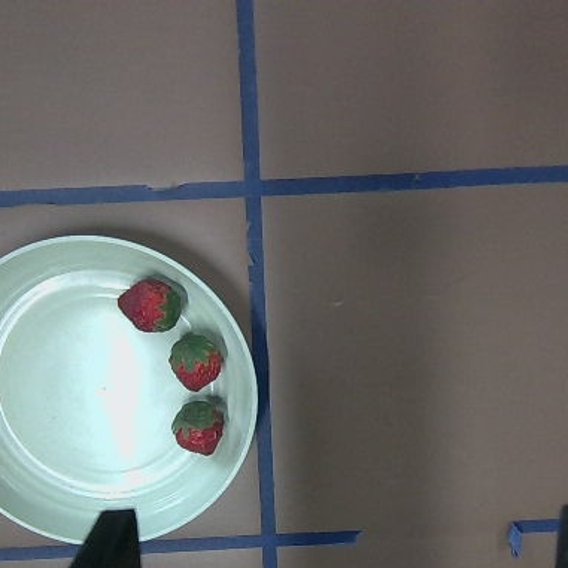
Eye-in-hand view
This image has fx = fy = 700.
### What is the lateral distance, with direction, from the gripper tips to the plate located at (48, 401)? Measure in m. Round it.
Lining my fingers up with the plate located at (48, 401) takes a sideways move of 0.18 meters to the left.

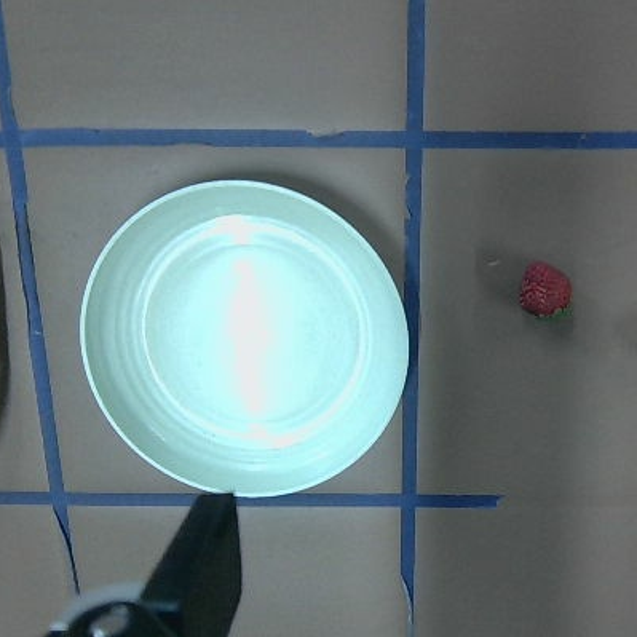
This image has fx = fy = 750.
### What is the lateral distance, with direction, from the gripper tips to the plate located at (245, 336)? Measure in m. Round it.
Lining my fingers up with the plate located at (245, 336) takes a sideways move of 0.12 meters to the left.

